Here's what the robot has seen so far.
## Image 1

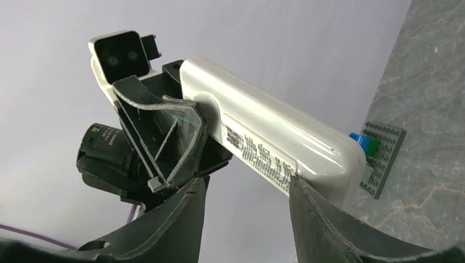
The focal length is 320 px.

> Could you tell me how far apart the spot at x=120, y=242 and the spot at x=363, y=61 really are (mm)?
749
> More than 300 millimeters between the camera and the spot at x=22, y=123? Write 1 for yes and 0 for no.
1
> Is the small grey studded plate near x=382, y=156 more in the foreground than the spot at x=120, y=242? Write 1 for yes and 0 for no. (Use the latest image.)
0
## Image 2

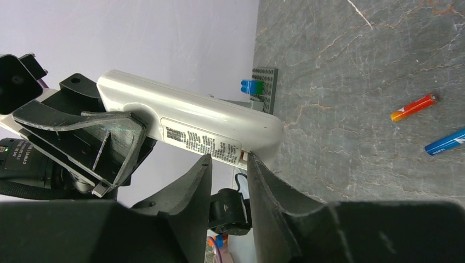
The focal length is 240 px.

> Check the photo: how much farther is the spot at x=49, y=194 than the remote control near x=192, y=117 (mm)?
112
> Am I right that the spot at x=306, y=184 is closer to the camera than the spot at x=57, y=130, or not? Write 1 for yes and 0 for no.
0
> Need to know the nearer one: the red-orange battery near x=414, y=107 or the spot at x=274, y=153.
spot at x=274, y=153
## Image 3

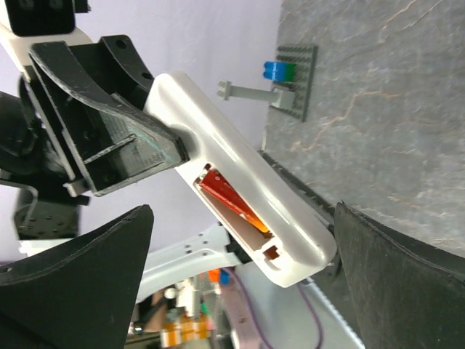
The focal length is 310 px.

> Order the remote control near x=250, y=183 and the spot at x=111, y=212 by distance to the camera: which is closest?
remote control near x=250, y=183
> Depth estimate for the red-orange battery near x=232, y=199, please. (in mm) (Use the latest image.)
160
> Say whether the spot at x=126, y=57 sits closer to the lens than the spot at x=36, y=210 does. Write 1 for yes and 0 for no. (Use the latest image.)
1
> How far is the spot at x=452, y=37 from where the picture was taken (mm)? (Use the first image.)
485
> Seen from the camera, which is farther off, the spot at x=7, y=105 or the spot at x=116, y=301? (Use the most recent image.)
spot at x=7, y=105
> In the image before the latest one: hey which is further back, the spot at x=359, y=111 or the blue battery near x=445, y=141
spot at x=359, y=111
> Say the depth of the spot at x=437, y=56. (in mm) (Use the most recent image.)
312
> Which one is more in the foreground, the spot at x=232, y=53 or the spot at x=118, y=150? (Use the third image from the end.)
spot at x=118, y=150
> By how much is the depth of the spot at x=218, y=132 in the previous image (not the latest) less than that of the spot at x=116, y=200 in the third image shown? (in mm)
591
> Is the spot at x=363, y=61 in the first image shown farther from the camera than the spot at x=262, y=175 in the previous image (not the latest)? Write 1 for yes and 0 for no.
1
